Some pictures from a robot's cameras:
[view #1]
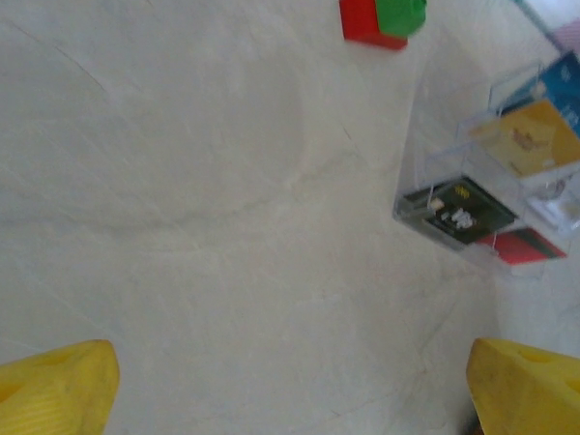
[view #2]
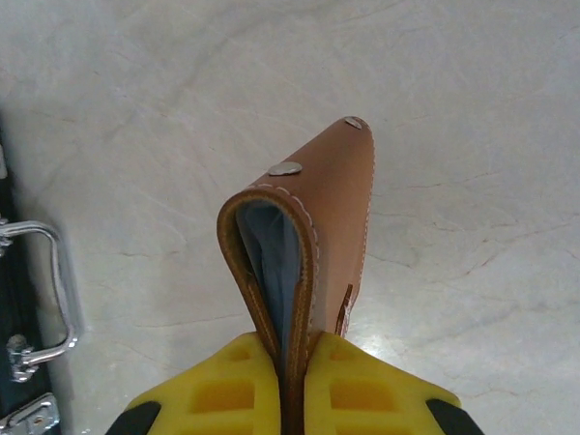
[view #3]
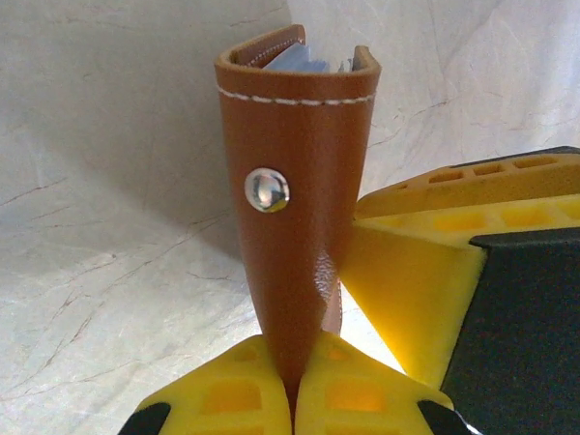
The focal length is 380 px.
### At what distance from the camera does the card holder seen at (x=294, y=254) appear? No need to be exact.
About 0.06m.

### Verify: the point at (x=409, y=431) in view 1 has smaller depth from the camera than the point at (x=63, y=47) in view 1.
no

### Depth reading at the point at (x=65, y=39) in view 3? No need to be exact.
Looks like 0.08m.

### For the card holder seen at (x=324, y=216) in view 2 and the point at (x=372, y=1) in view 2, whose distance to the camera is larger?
That would be the point at (x=372, y=1) in view 2.

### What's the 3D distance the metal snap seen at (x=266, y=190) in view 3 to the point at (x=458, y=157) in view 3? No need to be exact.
Estimated: 0.18m.

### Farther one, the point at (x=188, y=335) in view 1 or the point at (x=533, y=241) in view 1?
The point at (x=533, y=241) in view 1 is farther.

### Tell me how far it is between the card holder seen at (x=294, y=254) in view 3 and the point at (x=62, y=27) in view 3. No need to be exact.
About 0.07m.

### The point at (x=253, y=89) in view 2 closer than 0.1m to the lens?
no

